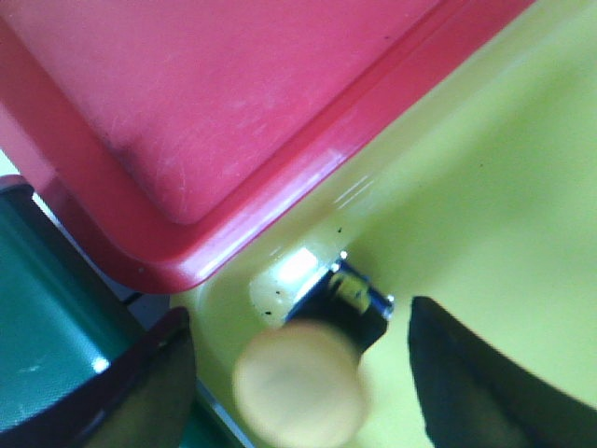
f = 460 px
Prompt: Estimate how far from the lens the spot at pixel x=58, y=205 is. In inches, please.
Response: It's roughly 7.4 inches from the lens.

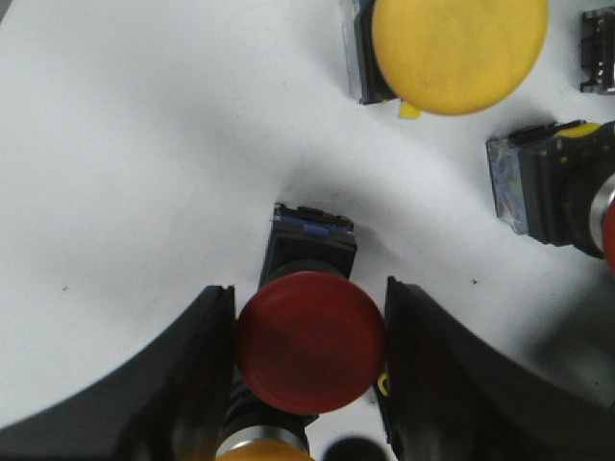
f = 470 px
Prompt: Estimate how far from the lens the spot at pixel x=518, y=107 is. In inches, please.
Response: It's roughly 7.2 inches from the lens.

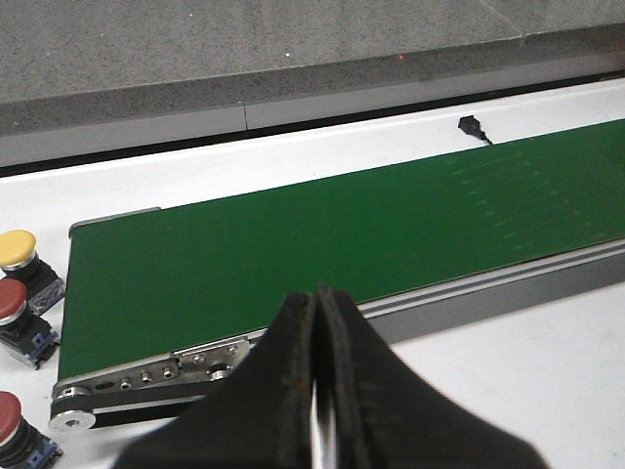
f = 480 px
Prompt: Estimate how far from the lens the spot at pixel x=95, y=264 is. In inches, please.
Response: It's roughly 15.6 inches from the lens.

